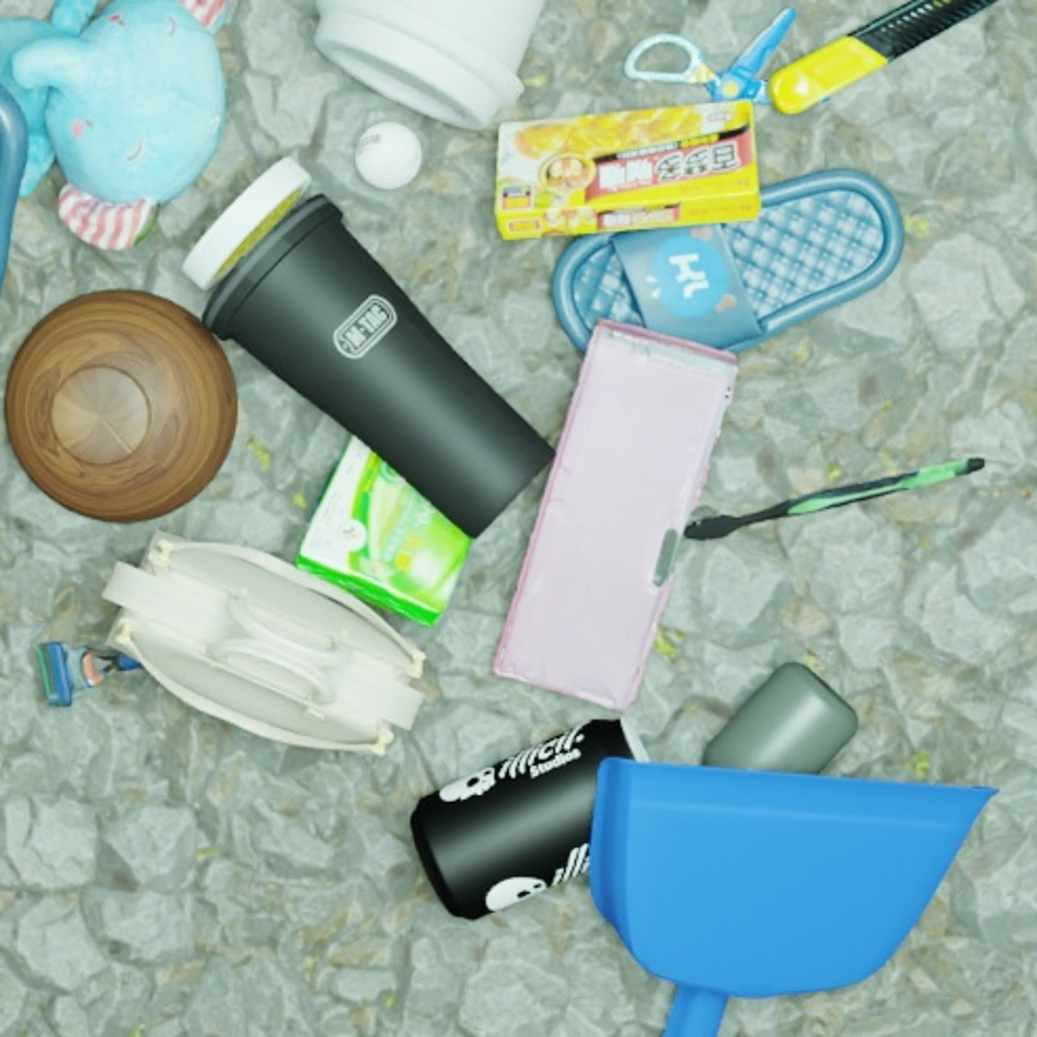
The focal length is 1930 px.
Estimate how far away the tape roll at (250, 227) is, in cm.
115.2
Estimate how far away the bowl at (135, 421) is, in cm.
117.9
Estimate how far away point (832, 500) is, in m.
1.18
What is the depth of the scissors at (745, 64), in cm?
116.8
